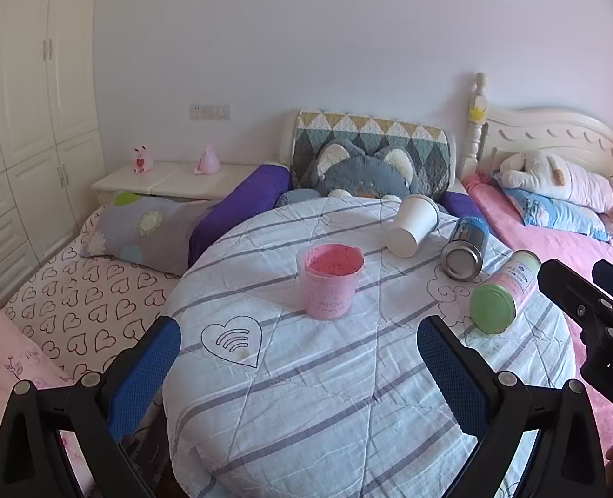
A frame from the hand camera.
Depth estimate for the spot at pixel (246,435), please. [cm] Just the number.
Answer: 19.5
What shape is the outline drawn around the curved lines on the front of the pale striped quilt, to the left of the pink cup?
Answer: A heart
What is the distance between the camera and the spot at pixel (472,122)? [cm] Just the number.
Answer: 105.9
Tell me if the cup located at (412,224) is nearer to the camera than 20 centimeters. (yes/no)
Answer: no
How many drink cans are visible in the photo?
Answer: Two cans
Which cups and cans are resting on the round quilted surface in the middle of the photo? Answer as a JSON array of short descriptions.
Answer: ["pink cup", "white cup", "dark can", "can with a green end"]
